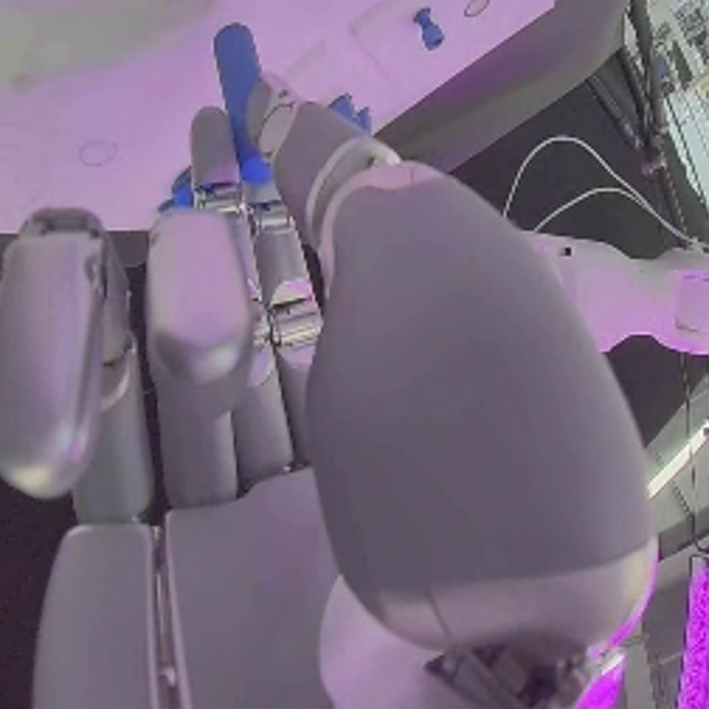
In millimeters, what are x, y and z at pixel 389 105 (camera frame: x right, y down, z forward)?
(32, -176, 305)

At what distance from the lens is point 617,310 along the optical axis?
37.3 cm

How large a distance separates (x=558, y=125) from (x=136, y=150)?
29.04 inches

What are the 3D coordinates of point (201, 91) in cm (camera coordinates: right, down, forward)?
(-8.9, -11.5, 18.1)

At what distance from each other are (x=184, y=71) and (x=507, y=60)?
0.337 metres

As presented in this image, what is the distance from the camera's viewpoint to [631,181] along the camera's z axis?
2.003ft

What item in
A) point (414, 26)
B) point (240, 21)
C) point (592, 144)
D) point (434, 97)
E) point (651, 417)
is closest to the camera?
point (240, 21)

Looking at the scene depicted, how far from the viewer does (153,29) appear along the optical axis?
12.6cm

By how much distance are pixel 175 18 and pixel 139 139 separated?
0.271 ft

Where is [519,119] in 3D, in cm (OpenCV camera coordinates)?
(30.2, -32.8, 58.6)

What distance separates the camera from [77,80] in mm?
126

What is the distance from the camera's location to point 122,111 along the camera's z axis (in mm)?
161

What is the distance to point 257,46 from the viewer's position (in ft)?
0.556

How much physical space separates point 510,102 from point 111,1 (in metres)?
0.534

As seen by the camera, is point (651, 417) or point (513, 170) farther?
point (651, 417)

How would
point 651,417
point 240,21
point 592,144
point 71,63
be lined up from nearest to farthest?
point 71,63 < point 240,21 < point 592,144 < point 651,417

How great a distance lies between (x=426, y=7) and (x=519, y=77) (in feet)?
0.917

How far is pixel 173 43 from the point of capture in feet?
0.458

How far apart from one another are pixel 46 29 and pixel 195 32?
7.0cm

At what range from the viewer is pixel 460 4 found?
0.203 metres

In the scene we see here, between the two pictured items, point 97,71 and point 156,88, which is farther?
point 156,88

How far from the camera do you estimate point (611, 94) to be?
1.906ft

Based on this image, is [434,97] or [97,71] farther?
[434,97]
